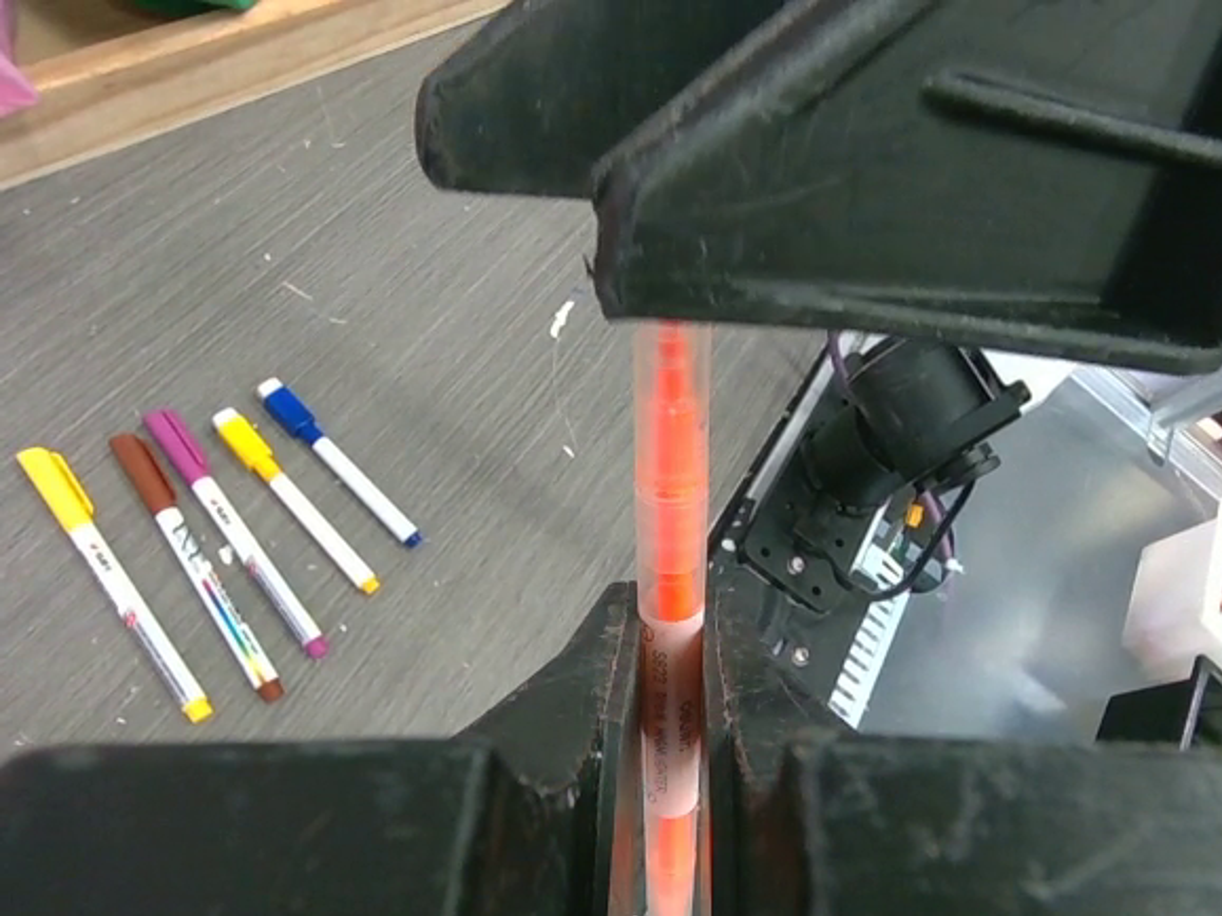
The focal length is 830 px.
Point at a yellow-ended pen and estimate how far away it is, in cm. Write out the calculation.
Position in the image: (45, 465)
Edges: (33, 448), (209, 717)
Size in the image = √((209 - 33)² + (717 - 448)²) = 321 px
True size ≈ 14.1 cm
Distance from the camera = focal length × true size / size in the image = 830 × 14.1 / 321 = 36.5 cm
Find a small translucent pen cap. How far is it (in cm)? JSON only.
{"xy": [667, 349], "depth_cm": 9.9}
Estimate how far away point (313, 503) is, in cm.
40.9
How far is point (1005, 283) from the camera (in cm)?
9.5
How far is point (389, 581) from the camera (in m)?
0.411
